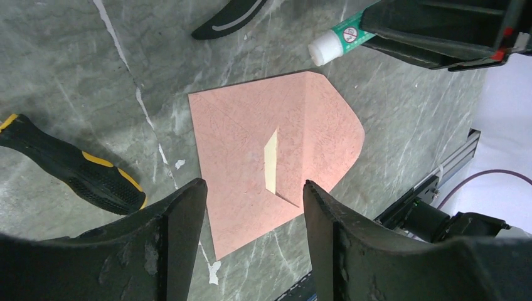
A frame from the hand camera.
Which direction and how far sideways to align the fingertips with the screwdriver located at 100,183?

Should be 3.5 in left.

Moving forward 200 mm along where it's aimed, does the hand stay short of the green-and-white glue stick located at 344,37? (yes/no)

No

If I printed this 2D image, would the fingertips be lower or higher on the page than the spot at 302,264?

In the 2D image, the fingertips appear higher than the spot at 302,264.

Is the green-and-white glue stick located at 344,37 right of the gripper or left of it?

Pretty sure it's right.

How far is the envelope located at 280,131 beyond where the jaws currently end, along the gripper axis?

About 3.6 in along the axis.

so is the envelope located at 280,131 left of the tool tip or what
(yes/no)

No

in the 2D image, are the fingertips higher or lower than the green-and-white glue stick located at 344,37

The fingertips are lower in the 2D image.

